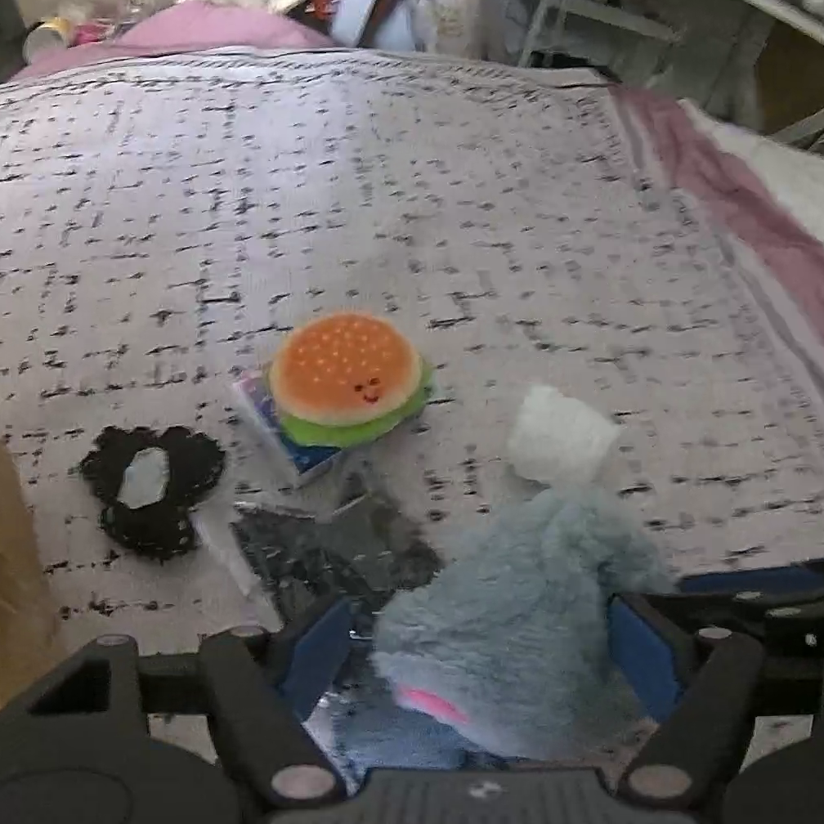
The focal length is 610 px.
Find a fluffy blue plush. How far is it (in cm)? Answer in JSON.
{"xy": [500, 648], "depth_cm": 15.0}
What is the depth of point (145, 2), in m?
0.52
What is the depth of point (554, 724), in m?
0.15
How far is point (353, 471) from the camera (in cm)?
22.6
